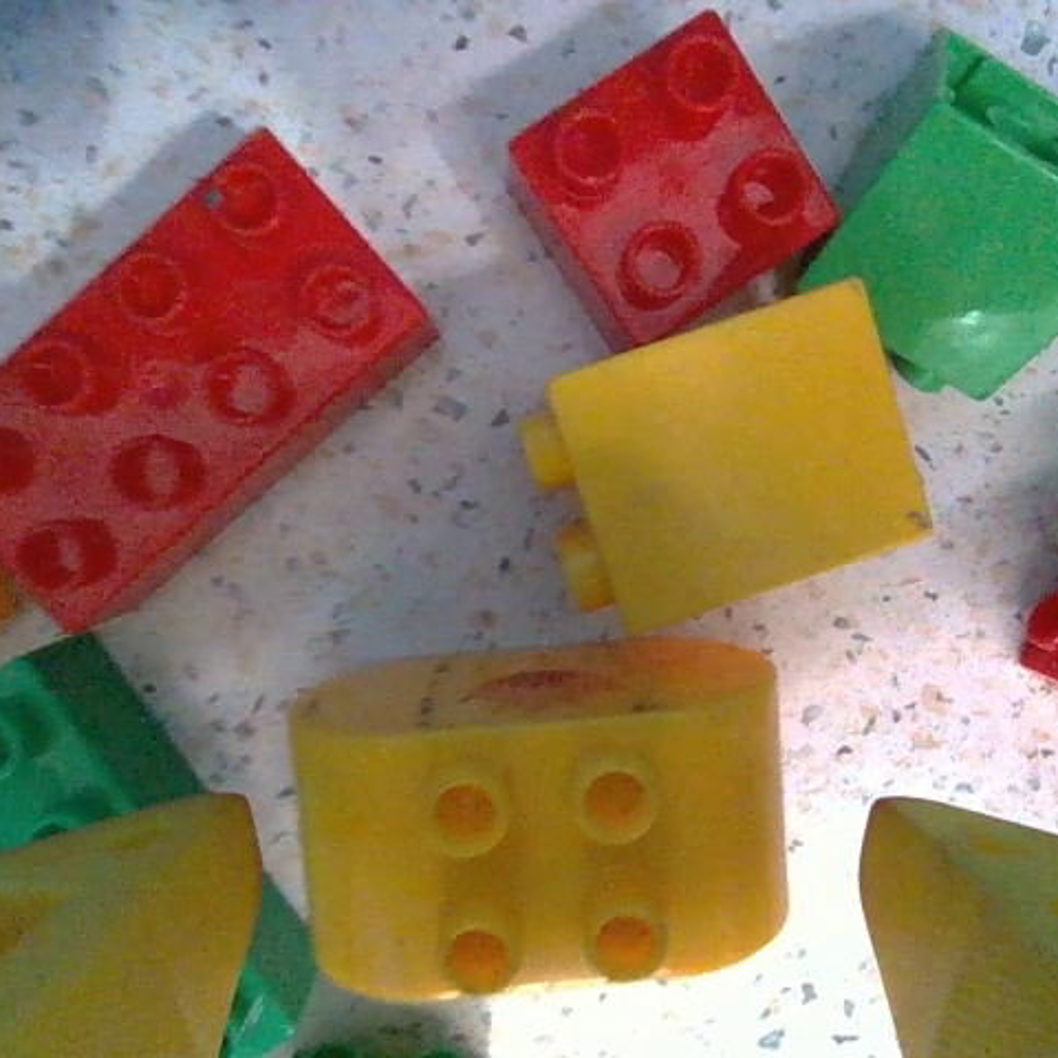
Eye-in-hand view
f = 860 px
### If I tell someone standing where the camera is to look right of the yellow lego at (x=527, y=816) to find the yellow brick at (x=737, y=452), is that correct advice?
yes

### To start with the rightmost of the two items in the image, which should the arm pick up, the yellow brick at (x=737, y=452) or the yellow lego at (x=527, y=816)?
the yellow brick

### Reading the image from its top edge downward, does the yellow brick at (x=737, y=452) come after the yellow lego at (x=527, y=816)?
no

